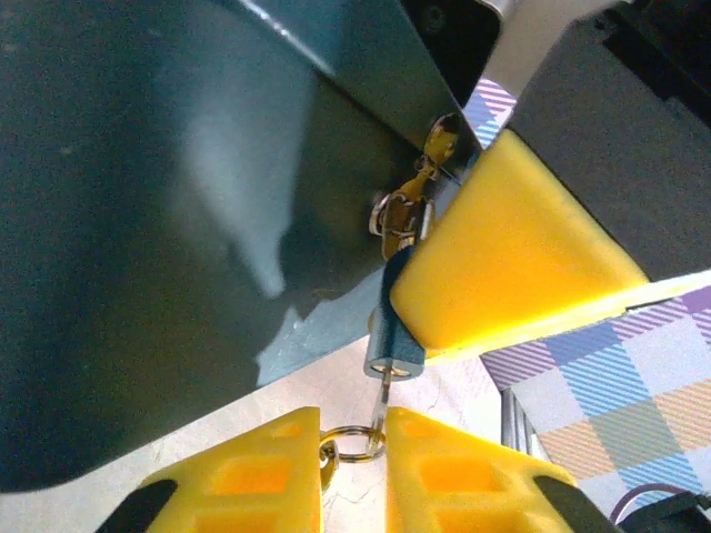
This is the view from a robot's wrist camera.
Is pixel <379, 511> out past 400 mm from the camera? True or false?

False.

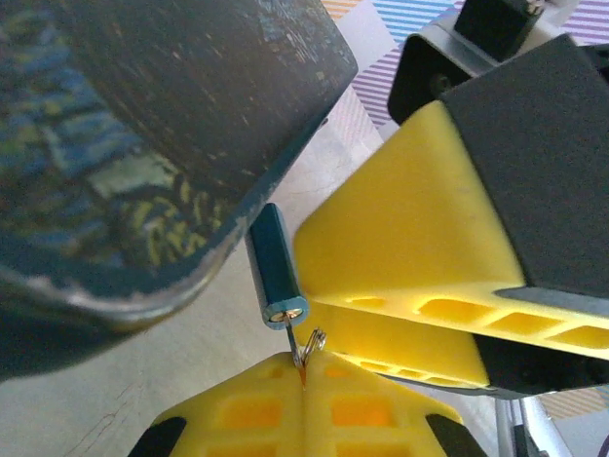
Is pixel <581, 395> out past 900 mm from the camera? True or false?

False.

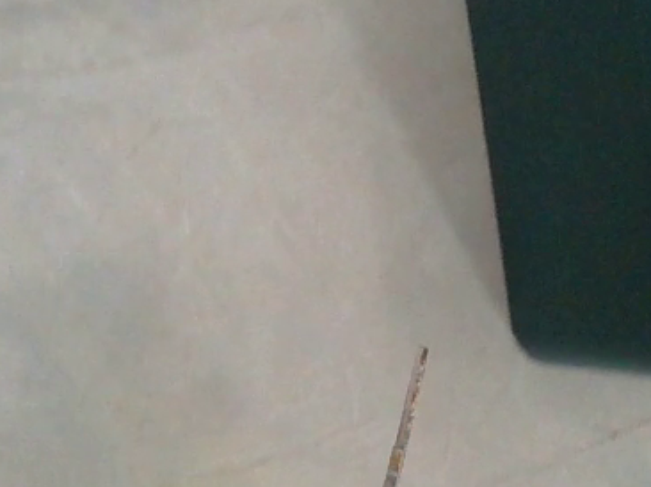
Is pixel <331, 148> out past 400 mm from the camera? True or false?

False.

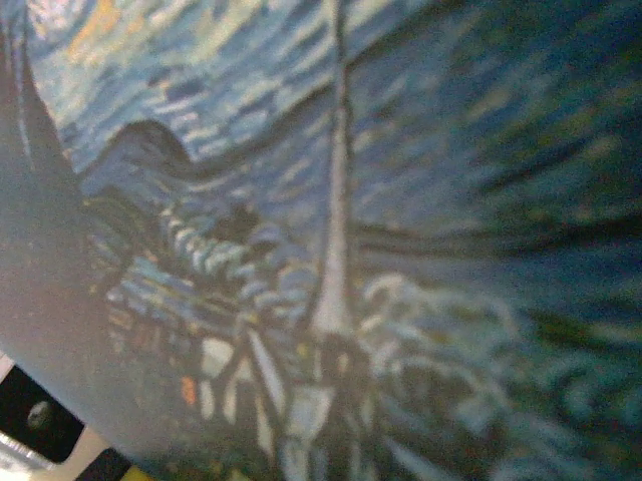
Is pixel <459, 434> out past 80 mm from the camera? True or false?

False.

